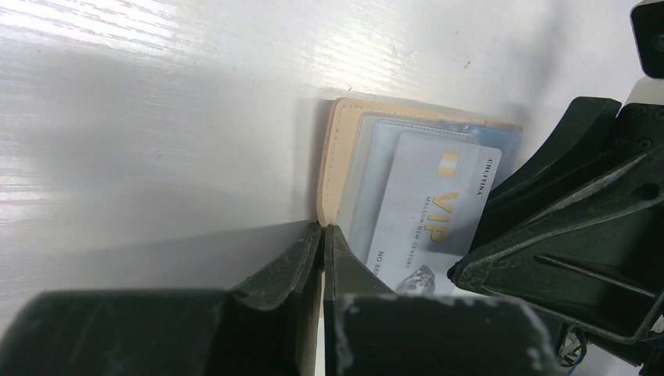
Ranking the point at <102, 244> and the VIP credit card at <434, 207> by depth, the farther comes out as the VIP credit card at <434, 207>.
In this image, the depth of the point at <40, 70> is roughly 8.8 cm.
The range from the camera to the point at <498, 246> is 14.6 cm.
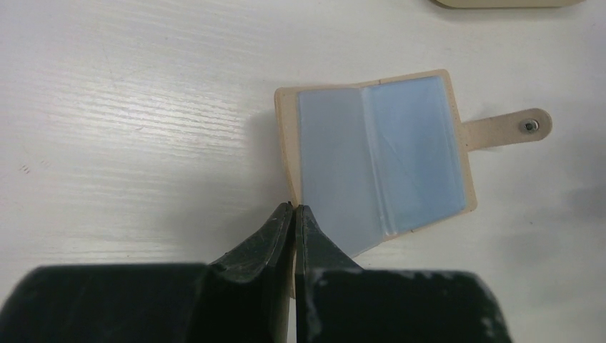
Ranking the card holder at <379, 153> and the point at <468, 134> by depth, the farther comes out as the point at <468, 134>.
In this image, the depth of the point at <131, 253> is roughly 15.9 cm.
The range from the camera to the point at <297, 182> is 15.2 cm.
